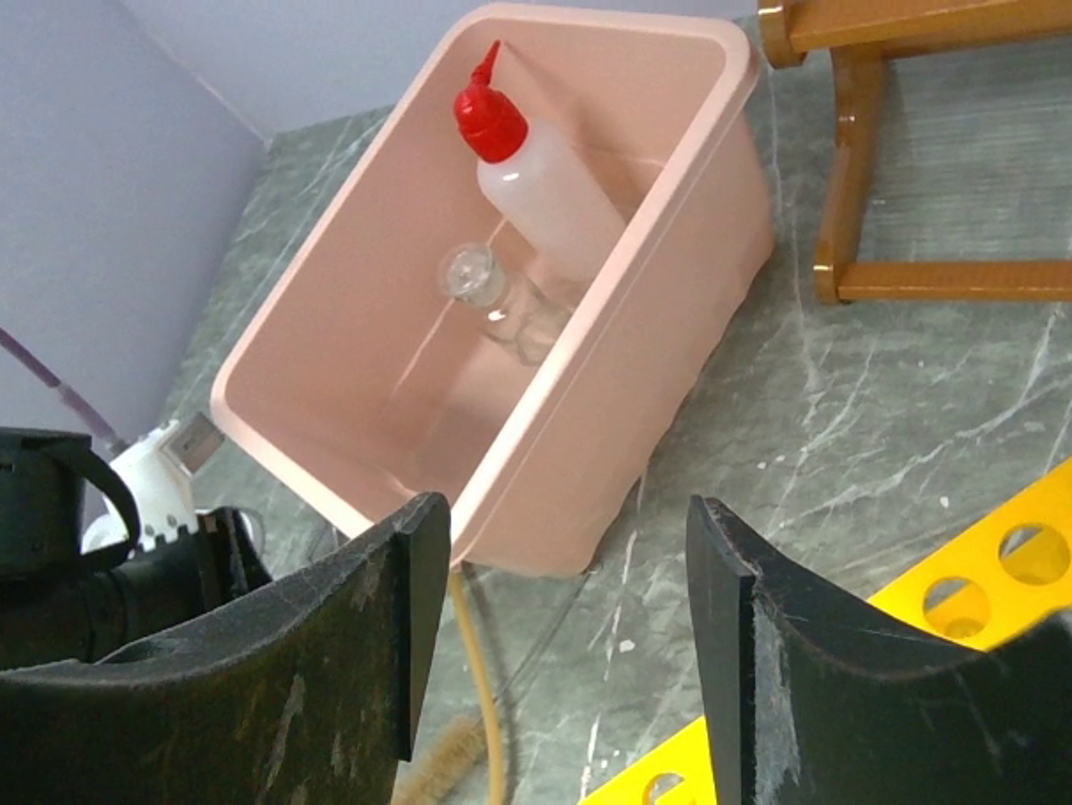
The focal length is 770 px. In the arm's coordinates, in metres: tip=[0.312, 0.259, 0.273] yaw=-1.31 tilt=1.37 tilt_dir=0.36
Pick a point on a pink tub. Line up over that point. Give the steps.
Pink tub: pixel (375, 402)
Going straight down, the gripper lands at: (839, 689)
Offset right in the picture ≈ -0.260 m
Offset up in the picture ≈ 0.189 m
Picture right, in the arm's axes = (cos(yaw), sin(yaw)) = (cos(-1.31), sin(-1.31)) = (0.258, -0.966)
Picture up, in the arm's axes = (-sin(yaw), cos(yaw)) = (0.966, 0.258)
Move = offset right × picture right + offset up × picture up = -0.260 × (0.258, -0.966) + 0.189 × (0.966, 0.258) = (0.115, 0.300) m
New position = tip + move = (0.312, 0.259) + (0.115, 0.300) = (0.427, 0.559) m
Distance to move = √(0.115² + 0.300²) = 0.321 m
Lined up before the move (within 0.02 m)? 0.321 ≥ 0.02, so no
